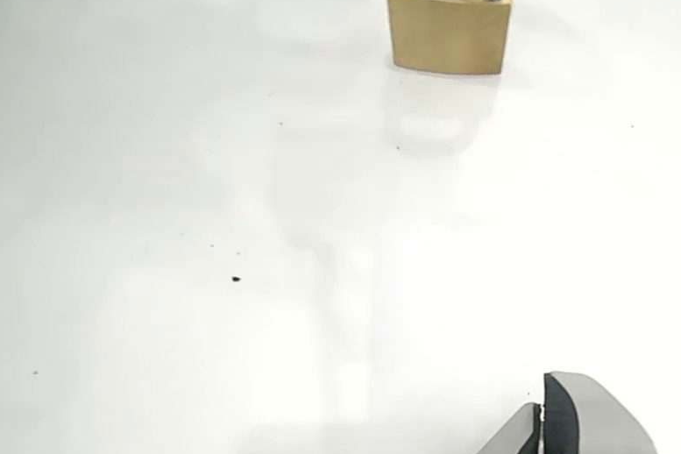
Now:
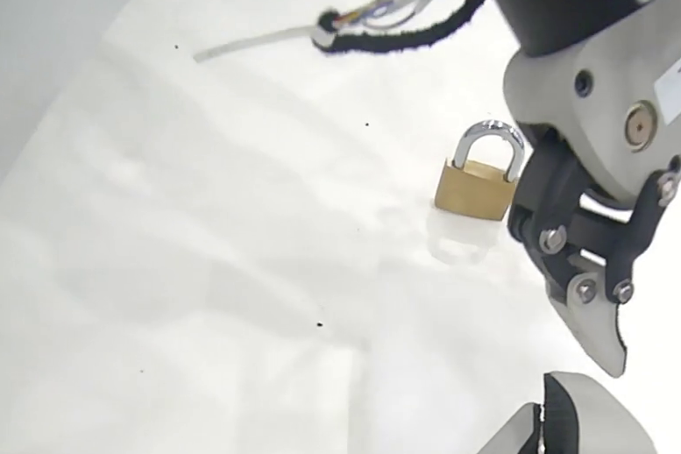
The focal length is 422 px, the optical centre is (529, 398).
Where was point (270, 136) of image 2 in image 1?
[161, 13]
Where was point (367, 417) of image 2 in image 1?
[307, 411]
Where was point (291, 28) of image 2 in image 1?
out of view
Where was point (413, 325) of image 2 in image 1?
[365, 265]
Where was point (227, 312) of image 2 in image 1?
[119, 284]
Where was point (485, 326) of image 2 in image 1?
[475, 252]
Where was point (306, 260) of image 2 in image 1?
[211, 189]
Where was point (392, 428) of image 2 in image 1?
[341, 423]
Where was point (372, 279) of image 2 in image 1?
[305, 201]
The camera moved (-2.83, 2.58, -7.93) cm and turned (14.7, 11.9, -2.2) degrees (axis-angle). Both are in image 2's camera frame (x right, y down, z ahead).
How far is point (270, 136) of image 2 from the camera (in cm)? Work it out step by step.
In image 1: (161, 13)
Lens distortion: too large to triangulate
Estimated depth ≈ 23.1 cm
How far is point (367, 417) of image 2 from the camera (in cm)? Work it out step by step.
In image 1: (307, 411)
Lens distortion: too large to triangulate
Estimated depth ≈ 19.8 cm
